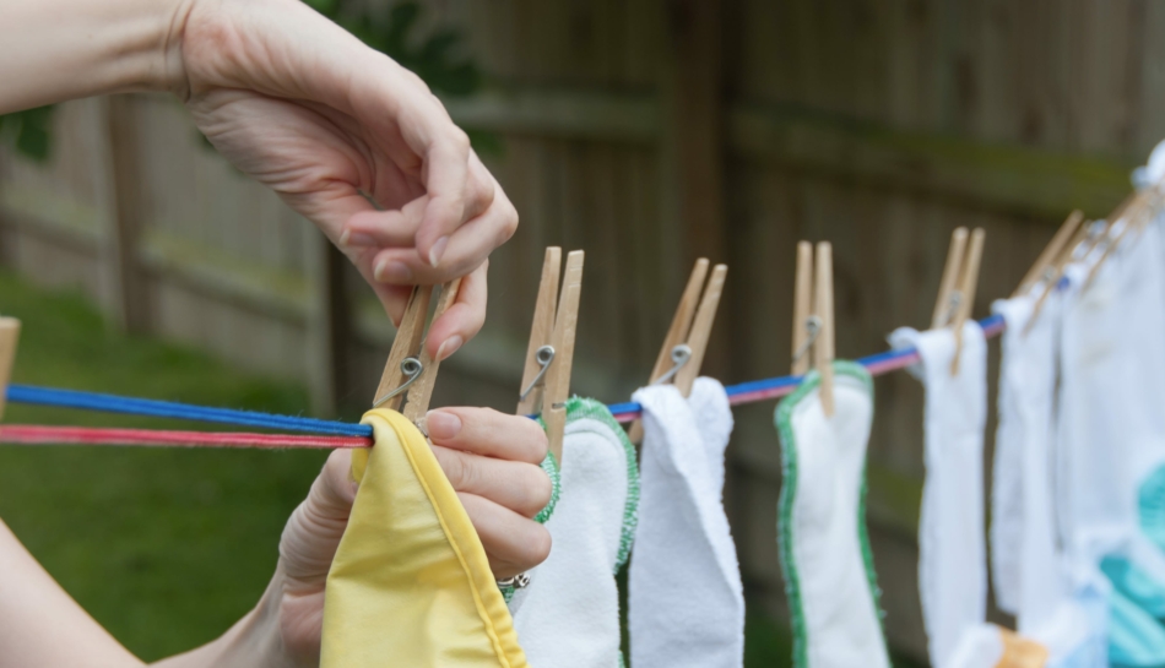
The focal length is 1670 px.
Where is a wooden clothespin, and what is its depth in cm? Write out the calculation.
Position in the image: (552, 345)
Edge pixels: (559, 249), (559, 465)
Apparent size = 465 - 249 = 216 px
True size: about 7.6 cm
Depth = focal length * true size / apparent size = 1670 * 7.6 / 216 = 58.8 cm
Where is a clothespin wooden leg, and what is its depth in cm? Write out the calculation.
Position in the image: (562, 353)
Edge pixels: (559, 463), (574, 250)
Apparent size = sqrt((574 - 559)^2 + (463 - 250)^2) = 214 px
True size: about 7.6 cm
Depth = focal length * true size / apparent size = 1670 * 7.6 / 214 = 59.3 cm
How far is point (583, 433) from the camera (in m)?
0.615
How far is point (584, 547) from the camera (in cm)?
61.5
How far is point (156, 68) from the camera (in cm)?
54.3
